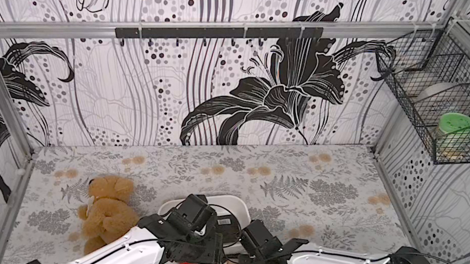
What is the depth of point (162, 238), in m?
0.602
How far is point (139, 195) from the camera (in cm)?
111.9
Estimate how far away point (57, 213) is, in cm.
107.9
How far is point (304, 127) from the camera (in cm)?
121.4
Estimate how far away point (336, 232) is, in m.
1.029
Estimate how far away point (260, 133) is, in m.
1.234
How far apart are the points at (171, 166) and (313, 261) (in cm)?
65.6
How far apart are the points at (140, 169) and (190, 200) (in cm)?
54.2
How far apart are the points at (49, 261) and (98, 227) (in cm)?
19.1
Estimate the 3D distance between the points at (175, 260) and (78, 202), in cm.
55.3
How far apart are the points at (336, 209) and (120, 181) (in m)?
0.628
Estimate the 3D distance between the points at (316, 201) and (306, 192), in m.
0.039
